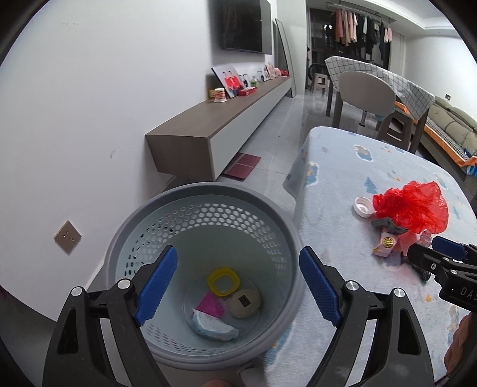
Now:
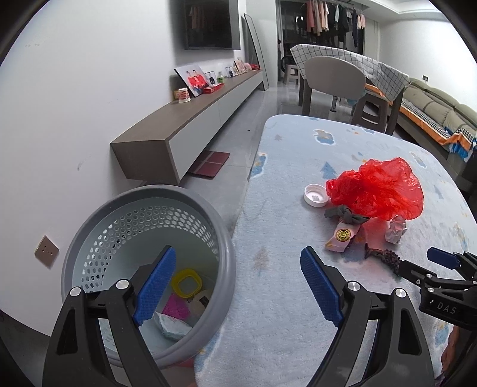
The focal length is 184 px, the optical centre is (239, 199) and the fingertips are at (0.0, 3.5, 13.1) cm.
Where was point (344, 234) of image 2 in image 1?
[388, 242]
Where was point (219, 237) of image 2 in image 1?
[294, 237]
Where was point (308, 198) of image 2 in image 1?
[358, 209]
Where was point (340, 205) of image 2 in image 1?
[386, 217]
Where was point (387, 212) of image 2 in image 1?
[418, 226]
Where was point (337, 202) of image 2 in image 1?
[382, 215]
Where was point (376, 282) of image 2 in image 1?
[408, 284]
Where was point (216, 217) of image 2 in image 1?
[286, 218]
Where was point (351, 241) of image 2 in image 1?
[393, 248]
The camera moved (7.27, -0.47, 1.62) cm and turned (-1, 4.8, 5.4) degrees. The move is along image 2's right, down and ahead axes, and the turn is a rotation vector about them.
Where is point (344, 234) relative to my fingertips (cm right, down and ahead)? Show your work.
Match in image 1: (388, 242)
Lens distortion: too large to triangulate
Estimated depth: about 18.9 cm
Right of the camera: about 12.4 cm
Down from the camera: about 4.2 cm
From the fingertips = (right, down, depth) - fingertips = (12.4, 4.2, 18.9) - (0.0, 3.5, 13.1) = (12.4, 0.7, 5.8) cm
Between the fingers? no
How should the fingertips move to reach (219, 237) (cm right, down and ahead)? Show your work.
Match in image 1: (294, 237)
Lens distortion: small
With the camera's turn undone = (294, 237) rotated by (1, -4.8, -5.4) degrees = (281, 228)
Shift in x = 281 - 219 = 62 px
Pixels from centre = 281 - 239 = 42 px
Depth = (focal length * move right - pixels from centre * move ahead) / shift = (184 * 7.27 - 42 * 1.62) / 62 = (1337.68 - 68.04) / 62 = 1269.64 / 62 = 20.5 cm
Right of the camera = (x - centre x) * depth / focal length = (219 - 239) * 20.5 / 184 = -2.2 cm
Down from the camera = (y - centre y) * depth / focal length = (237 - 199) * 20.5 / 184 = 4.2 cm
From the fingertips = (right, down, depth) - fingertips = (-2.2, 4.2, 20.5) - (0.0, 3.5, 13.1) = (-2.2, 0.7, 7.4) cm
Between the fingers? no
